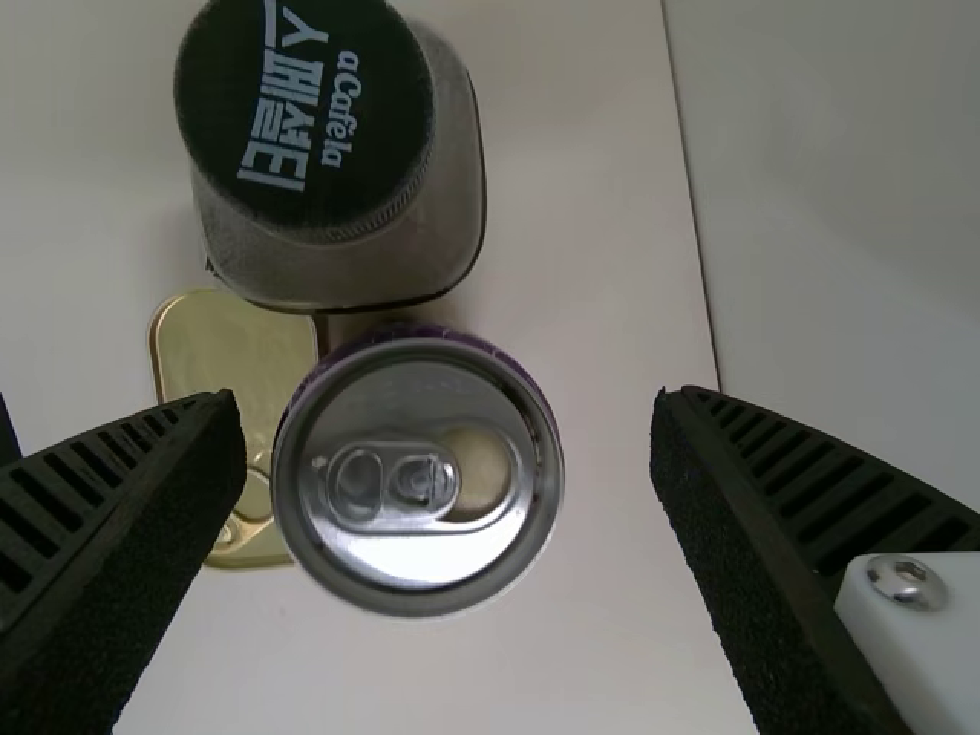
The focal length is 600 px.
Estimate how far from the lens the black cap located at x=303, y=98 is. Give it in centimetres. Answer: 9.0 centimetres.
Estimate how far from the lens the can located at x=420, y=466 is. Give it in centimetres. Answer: 11.2 centimetres.
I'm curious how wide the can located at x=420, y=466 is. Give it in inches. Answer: 2.2 inches.
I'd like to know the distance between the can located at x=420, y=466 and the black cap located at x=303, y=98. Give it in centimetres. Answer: 6.4 centimetres.
